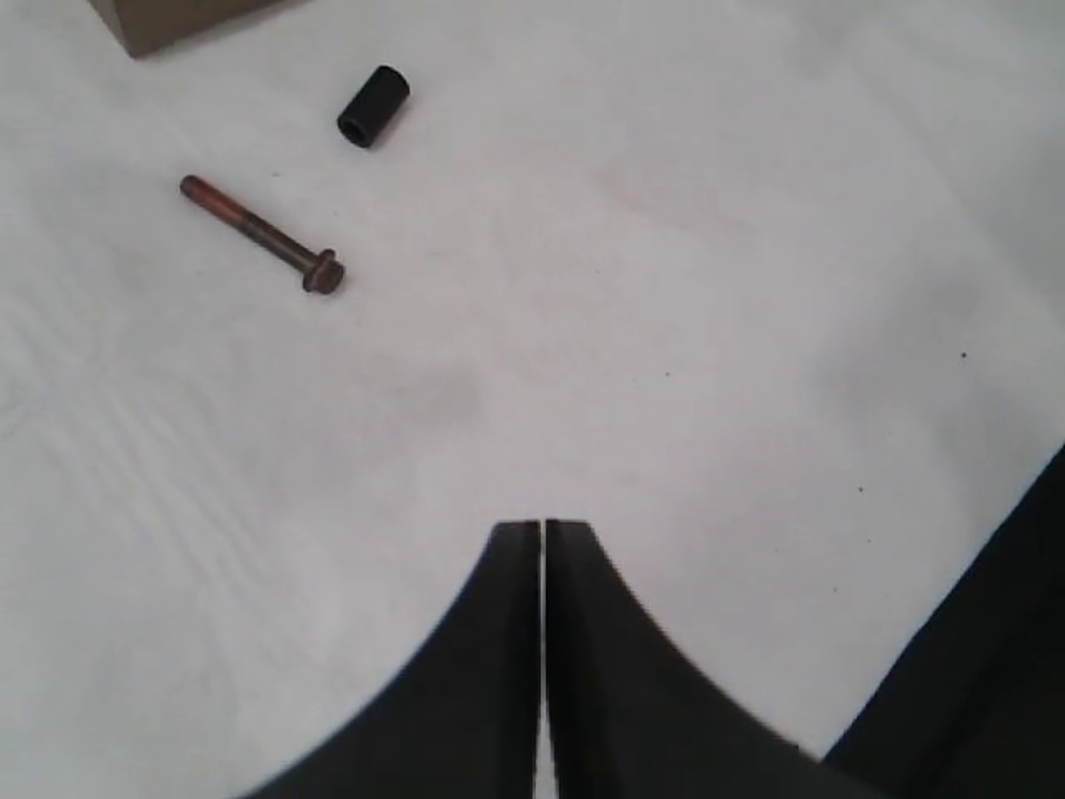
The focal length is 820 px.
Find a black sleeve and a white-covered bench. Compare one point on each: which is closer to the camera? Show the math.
Black sleeve: pixel (373, 107), depth ≈ 37.0 cm
White-covered bench: pixel (716, 300), depth ≈ 40.8 cm
Comparison: 37.0 < 40.8
Closer: black sleeve
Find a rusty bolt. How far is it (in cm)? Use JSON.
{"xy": [262, 233], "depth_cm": 34.5}
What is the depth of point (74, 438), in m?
0.314
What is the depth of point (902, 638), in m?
0.380
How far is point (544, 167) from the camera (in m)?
0.405
